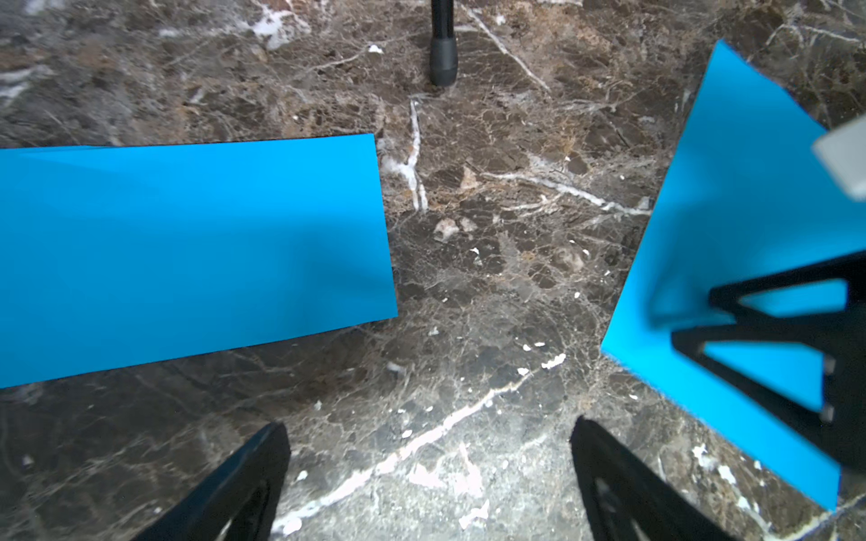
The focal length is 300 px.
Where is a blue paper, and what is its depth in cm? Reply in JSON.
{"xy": [185, 250], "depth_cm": 15.8}
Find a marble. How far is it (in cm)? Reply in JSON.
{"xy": [524, 160], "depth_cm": 21.2}
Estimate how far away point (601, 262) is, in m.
0.211
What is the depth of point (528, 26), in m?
0.234
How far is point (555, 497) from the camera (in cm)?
17.6
